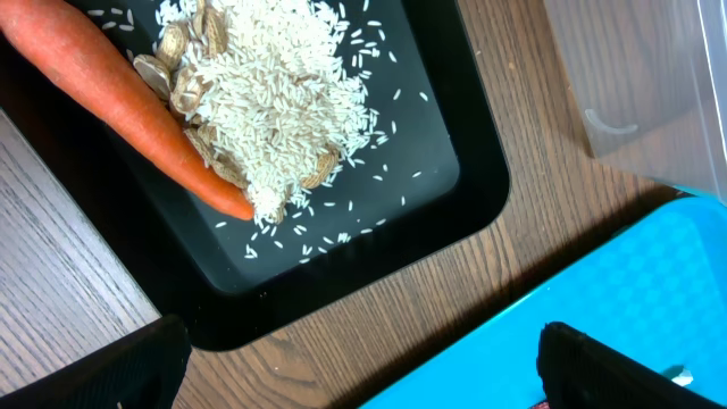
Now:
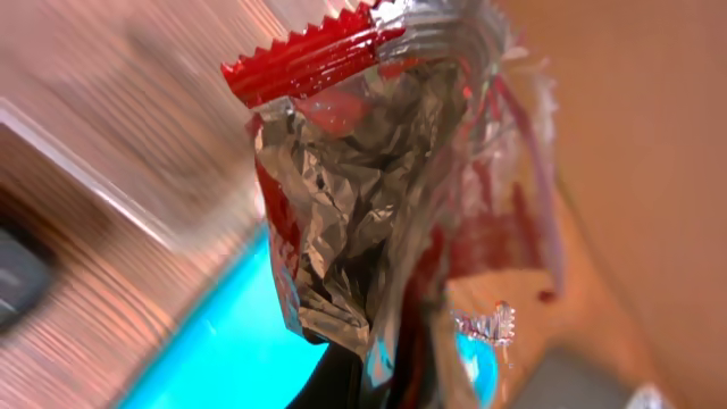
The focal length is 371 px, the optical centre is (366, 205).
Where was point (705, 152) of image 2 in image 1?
out of view
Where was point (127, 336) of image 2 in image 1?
[477, 276]
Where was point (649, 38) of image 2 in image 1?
out of view
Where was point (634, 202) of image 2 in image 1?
out of view
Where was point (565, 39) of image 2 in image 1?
out of view
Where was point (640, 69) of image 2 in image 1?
out of view
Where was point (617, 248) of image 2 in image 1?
out of view
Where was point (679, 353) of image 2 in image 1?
out of view
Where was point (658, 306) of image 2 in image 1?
out of view
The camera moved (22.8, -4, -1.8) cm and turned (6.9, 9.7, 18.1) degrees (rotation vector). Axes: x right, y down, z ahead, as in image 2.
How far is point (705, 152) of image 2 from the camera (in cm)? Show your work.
In image 1: out of view, so can't triangulate
Depth ≈ 28.2 cm
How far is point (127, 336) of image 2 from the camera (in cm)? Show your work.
In image 1: (477, 276)
Lens distortion: small
Corrected for the turn = (477, 276) rotated by (-6.9, -9.7, -18.1) degrees = (437, 291)
Parallax in x = 437 - 127 = 310 px
Pixels from centre = 437 - 366 = 71 px
Depth = (focal length · move right - pixels from centre · move ahead) / parallax = (371 · 22.8 - 71 · (-1.8)) / 310 = (8458.8 - (-127.8)) / 310 = 8586.6 / 310 = 27.7 cm
